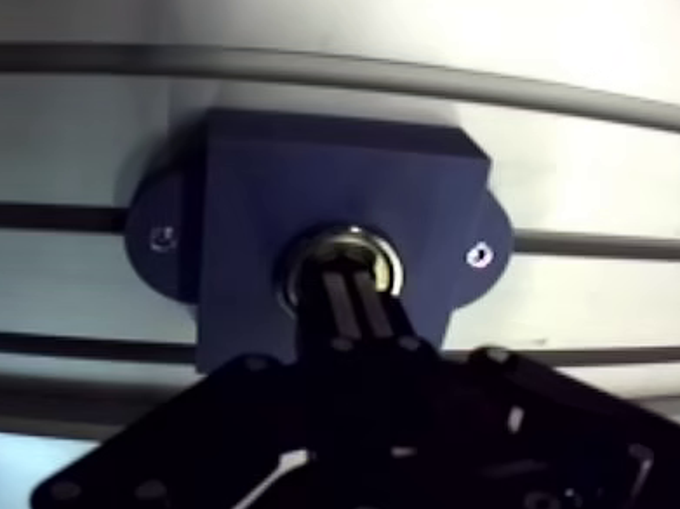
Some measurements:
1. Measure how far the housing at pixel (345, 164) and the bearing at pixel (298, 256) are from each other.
Around 2.7 cm
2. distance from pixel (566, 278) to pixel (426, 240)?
Around 7.6 cm
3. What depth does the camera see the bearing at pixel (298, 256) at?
Around 17.6 cm
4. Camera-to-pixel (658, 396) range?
Around 27.6 cm
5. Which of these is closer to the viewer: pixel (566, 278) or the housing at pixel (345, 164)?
The housing at pixel (345, 164)
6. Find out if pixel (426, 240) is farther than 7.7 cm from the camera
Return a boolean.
True
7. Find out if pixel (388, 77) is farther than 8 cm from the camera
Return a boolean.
True
